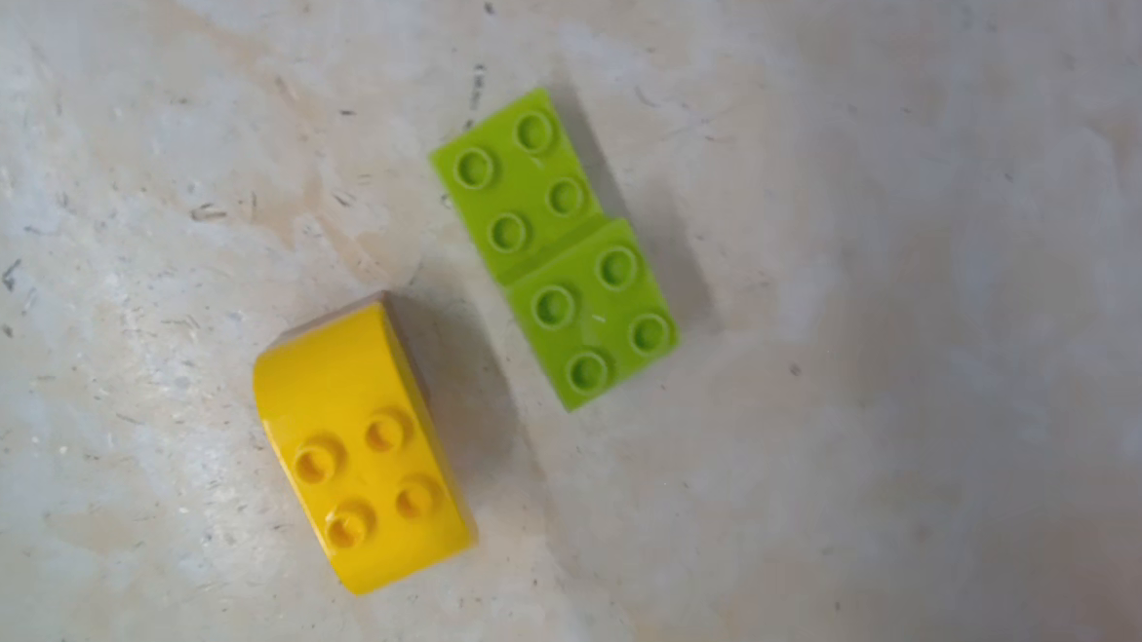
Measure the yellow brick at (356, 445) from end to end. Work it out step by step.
Physical size ≈ 6.0 cm
Opposite edges: (308, 325), (409, 574)
Size in pixels = sqrt((409 - 308)^2 + (574 - 325)^2) = 269 px
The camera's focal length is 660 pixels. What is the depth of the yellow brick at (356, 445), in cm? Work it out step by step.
Depth = focal length * physical size / size in pixels = 660 * 6.0 / 269 = 14.7 cm
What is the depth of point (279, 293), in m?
0.175
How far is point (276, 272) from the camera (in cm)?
17.3
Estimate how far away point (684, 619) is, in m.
0.210
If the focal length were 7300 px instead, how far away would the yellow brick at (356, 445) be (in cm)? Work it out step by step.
Depth = focal length * physical size / size in pixels = 7300 * 6.0 / 269 = 162.8 cm
